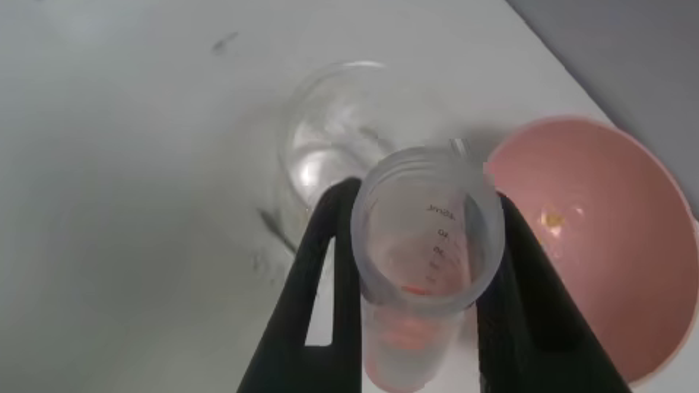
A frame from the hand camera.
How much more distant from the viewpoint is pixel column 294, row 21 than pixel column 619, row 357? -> roughly 3in
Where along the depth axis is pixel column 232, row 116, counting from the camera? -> roughly 12in
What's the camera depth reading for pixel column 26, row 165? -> roughly 11in
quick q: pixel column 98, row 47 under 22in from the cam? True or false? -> true
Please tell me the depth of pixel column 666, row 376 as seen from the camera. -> roughly 13in
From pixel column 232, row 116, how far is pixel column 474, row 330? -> roughly 8in
